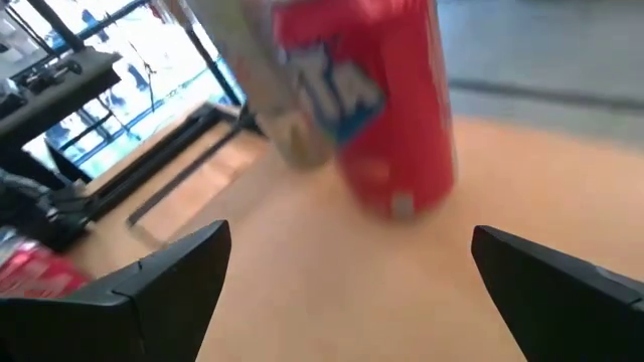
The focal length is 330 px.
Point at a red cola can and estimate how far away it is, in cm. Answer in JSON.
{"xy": [360, 44], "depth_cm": 11.1}
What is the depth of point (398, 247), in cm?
17.1
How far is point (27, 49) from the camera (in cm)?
230.4
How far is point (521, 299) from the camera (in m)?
0.09
